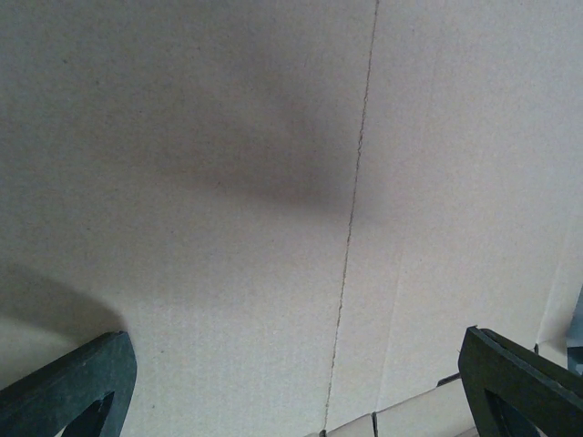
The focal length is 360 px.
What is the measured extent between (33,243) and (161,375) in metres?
0.052

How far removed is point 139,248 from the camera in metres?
0.094

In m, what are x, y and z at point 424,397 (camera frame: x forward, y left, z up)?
(0.182, -0.066, -0.090)

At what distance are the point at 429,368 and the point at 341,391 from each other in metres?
0.056

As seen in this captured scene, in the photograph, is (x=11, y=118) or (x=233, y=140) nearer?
(x=11, y=118)

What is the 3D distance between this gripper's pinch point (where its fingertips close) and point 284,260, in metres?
0.032

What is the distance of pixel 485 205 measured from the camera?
0.537 feet

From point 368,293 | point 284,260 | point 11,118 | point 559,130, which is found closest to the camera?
point 11,118

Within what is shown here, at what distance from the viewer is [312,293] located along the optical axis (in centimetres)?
12.7

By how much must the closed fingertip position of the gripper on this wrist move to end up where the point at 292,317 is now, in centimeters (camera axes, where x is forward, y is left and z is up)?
(3.0, 0.1, 0.1)

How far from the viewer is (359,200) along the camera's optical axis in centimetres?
12.6

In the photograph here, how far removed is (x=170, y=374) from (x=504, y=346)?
0.301 ft

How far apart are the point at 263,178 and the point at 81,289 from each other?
5.6 centimetres

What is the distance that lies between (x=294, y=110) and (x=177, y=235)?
4.9cm

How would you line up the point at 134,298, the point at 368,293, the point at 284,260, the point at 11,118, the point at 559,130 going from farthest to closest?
the point at 559,130
the point at 368,293
the point at 284,260
the point at 134,298
the point at 11,118

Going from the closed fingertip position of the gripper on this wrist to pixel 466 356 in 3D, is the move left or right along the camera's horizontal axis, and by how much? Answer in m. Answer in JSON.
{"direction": "right", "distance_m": 0.045}

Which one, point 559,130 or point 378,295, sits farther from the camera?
point 559,130

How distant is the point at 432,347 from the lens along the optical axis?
0.569ft

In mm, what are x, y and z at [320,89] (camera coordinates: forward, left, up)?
(107, -8, 40)

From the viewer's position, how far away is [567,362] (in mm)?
246

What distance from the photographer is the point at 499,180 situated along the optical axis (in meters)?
0.164

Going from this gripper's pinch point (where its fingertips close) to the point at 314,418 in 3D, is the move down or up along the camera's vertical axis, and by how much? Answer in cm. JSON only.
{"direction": "down", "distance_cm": 4.6}

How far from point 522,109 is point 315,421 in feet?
0.535

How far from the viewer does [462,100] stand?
13.8cm

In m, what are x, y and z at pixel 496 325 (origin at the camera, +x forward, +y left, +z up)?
(0.199, -0.113, -0.059)

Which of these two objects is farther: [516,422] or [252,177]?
[252,177]

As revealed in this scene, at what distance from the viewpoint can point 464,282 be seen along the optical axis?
17.2 centimetres
